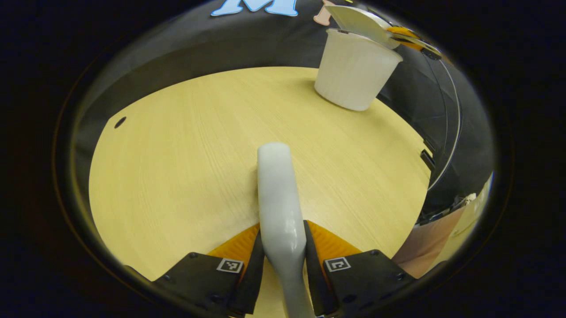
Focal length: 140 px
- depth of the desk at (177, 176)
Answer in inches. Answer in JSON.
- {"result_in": 5.8}
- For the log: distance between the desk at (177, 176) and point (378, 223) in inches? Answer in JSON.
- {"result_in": 11.1}
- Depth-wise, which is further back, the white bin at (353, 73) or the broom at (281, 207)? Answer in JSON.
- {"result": "white bin"}
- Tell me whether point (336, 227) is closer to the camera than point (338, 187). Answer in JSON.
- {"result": true}
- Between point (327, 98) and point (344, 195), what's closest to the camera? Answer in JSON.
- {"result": "point (344, 195)"}
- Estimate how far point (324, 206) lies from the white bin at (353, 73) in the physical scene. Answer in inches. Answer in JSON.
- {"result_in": 11.2}
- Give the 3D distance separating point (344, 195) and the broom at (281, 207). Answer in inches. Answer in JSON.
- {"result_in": 4.0}
